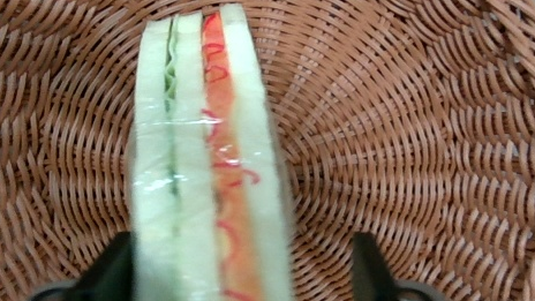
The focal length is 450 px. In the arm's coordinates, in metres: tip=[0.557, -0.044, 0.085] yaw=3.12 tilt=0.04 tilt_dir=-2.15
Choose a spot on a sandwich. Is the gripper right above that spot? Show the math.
Sandwich: pixel (212, 202)
Where the gripper would land: (249, 247)
Error right in the picture ~ -0.012 m
Error up in the picture ~ 0.020 m
Picture right, in the arm's axes = (cos(yaw), sin(yaw)) = (cos(3.12), sin(3.12)) = (-1.000, 0.022)
Picture up, in the arm's axes = (-sin(yaw), cos(yaw)) = (-0.022, -1.000)
Move = error right * picture right + error up * picture up = -0.012 * (-1.000, 0.022) + 0.020 * (-0.022, -1.000) = (0.012, -0.020) m
New position = tip + move = (0.557, -0.044) + (0.012, -0.020) = (0.569, -0.064) m
Distance to move = sqrt(0.012**2 + (-0.020)**2) = 0.023 m
Lined up (within 0.02 m)? 0.023 >= 0.02, so no
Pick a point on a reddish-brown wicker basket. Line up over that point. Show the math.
Reddish-brown wicker basket: pixel (429, 75)
Where the gripper would land: (249, 247)
Error right in the picture ~ 0.090 m
Error up in the picture ~ 0.056 m
Picture right, in the arm's axes = (cos(yaw), sin(yaw)) = (cos(3.12), sin(3.12)) = (-1.000, 0.022)
Picture up, in the arm's axes = (-sin(yaw), cos(yaw)) = (-0.022, -1.000)
Move = error right * picture right + error up * picture up = 0.090 * (-1.000, 0.022) + 0.056 * (-0.022, -1.000) = (-0.091, -0.054) m
New position = tip + move = (0.557, -0.044) + (-0.091, -0.054) = (0.466, -0.098) m
Distance to move = sqrt((-0.091)**2 + (-0.054)**2) = 0.106 m
Lined up to begin with (within 0.02 m)? 0.106 >= 0.02, so no
